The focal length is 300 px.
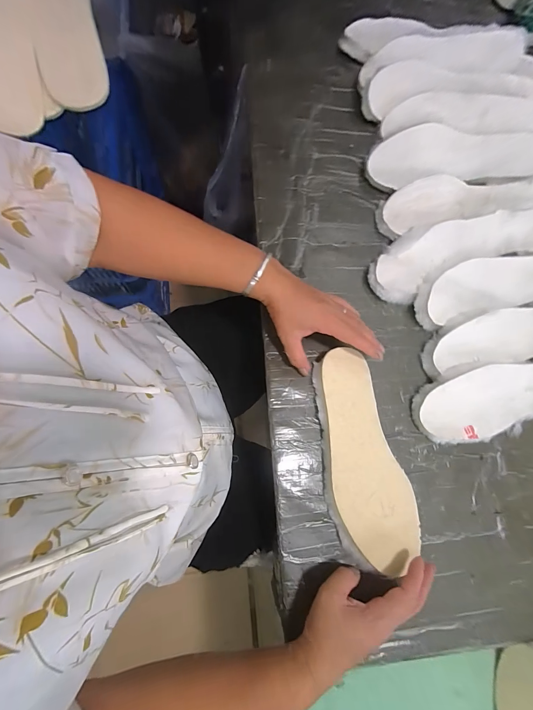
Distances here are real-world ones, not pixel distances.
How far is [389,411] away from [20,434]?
0.392 meters

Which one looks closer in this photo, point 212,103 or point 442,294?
point 442,294

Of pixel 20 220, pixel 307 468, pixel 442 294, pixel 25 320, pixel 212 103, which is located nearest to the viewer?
pixel 25 320

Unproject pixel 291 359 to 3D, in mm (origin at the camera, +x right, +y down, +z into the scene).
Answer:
(31, 9, 386)

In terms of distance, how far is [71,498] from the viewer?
7.23 inches

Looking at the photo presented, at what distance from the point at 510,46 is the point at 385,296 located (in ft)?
1.552

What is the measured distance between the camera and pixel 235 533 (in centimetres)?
56.0

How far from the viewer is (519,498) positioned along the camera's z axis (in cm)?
39.5

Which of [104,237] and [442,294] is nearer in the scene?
[104,237]

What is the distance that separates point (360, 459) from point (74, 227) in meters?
0.377

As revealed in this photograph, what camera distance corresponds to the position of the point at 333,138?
514 millimetres

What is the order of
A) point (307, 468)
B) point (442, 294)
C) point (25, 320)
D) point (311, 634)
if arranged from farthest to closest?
point (442, 294) → point (307, 468) → point (311, 634) → point (25, 320)

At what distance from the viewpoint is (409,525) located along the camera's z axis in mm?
343

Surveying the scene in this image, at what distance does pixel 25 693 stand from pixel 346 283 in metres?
0.481

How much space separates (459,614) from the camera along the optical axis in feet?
1.117

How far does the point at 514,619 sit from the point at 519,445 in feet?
0.686

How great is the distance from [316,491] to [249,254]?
0.292 meters

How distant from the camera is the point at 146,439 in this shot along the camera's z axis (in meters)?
0.228

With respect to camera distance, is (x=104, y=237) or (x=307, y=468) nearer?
(x=104, y=237)

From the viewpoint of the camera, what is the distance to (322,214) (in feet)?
1.545

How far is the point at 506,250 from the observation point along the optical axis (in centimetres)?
47.7

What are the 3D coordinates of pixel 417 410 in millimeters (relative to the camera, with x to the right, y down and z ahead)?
(198, 77, 400)

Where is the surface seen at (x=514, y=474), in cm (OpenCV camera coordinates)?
(33.1, 16.4, 40.4)
